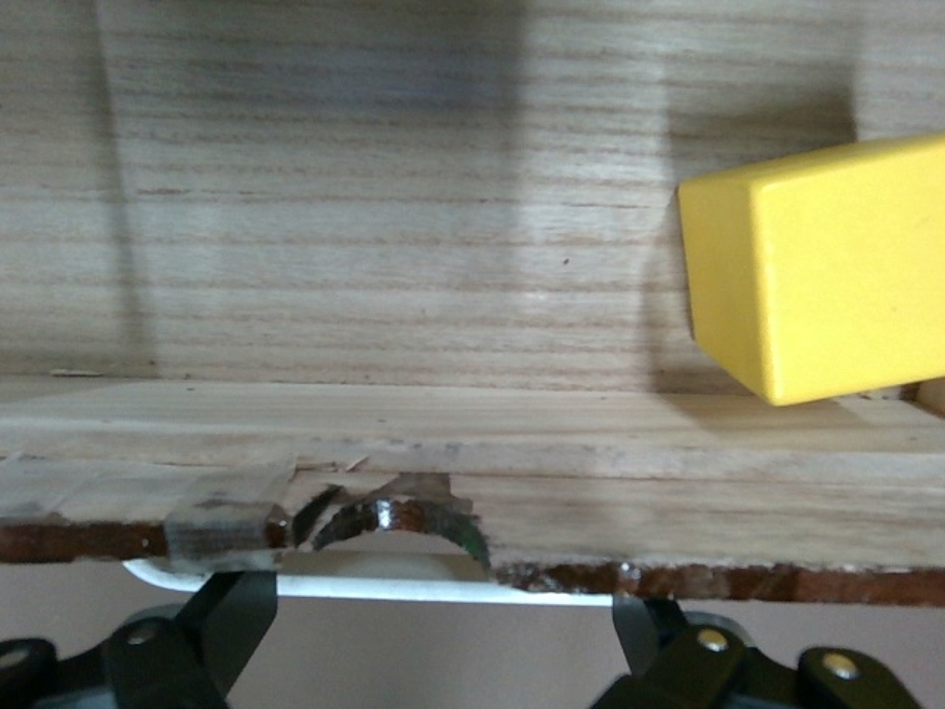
<question>What's the left-right, up-down, front-back correction to get the jaws on the block at pixel 820,281? Reply in plain English.</question>
<answer>Seen from the gripper's frame, the fingertips reach the block at pixel 820,281 by moving 0.080 m right, 0.082 m up and 0.043 m back.</answer>
<question>how far is the hand from the white handle at pixel 445,587 at the finger tips
Reply in plain English.</question>
<answer>Measured from the fingertips, the white handle at pixel 445,587 is 0.007 m away.</answer>
